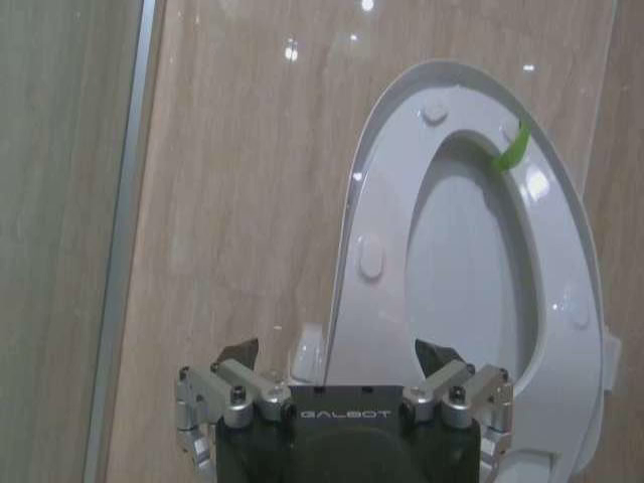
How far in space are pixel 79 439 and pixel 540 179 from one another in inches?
36.54

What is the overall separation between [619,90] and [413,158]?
2.445 ft

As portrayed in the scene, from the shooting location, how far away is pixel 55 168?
25.72 inches

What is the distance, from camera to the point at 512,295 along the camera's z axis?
0.52m

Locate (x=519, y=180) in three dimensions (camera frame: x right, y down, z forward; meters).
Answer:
(0.295, -0.075, 0.491)

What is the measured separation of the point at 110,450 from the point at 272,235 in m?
0.49

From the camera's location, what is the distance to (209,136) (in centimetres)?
72.9

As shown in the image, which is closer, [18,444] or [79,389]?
[18,444]

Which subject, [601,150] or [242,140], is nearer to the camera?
[242,140]

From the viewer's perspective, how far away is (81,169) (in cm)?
65.2

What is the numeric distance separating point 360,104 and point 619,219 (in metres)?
0.65

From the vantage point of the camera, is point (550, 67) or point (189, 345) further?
point (550, 67)

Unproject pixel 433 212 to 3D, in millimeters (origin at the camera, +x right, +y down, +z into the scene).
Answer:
(171, -40, 517)

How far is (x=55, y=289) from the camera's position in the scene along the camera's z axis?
63.4 centimetres

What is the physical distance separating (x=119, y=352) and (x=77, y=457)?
17.4 centimetres

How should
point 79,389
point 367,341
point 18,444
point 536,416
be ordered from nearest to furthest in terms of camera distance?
point 367,341, point 536,416, point 18,444, point 79,389

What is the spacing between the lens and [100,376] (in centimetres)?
67.6

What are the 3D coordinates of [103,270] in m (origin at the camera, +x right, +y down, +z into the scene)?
(-0.467, 0.038, 0.684)

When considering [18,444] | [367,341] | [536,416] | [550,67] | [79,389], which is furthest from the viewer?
[550,67]

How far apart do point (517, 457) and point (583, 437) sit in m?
0.09

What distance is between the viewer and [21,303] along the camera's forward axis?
0.59 meters

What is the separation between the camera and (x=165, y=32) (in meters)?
0.72

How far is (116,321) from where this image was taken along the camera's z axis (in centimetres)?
68.3
